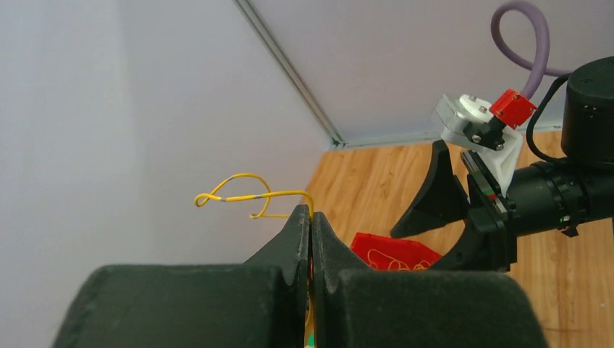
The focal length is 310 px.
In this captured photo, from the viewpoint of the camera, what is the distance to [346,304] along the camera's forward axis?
0.109ft

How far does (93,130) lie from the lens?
556mm

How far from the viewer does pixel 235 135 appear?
0.791 meters

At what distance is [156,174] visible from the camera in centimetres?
64.2

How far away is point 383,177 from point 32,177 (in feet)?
2.393

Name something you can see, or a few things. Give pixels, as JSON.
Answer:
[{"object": "single yellow cable", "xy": [249, 196]}]

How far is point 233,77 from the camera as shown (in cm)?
78.8

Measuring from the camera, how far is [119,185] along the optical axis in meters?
0.588

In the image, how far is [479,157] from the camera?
0.860 feet

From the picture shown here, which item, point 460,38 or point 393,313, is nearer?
point 393,313

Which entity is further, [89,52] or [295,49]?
[295,49]

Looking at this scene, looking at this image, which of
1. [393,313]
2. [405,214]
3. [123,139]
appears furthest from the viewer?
[123,139]

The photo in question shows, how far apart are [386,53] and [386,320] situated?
0.828 metres

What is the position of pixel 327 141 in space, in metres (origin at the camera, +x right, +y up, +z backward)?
(0.052, 0.125, -1.083)

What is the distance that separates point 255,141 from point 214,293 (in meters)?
0.827

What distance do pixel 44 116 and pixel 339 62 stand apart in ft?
2.141

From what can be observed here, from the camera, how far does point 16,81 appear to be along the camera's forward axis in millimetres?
477

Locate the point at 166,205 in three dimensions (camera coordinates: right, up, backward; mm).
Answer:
(-308, -59, -654)
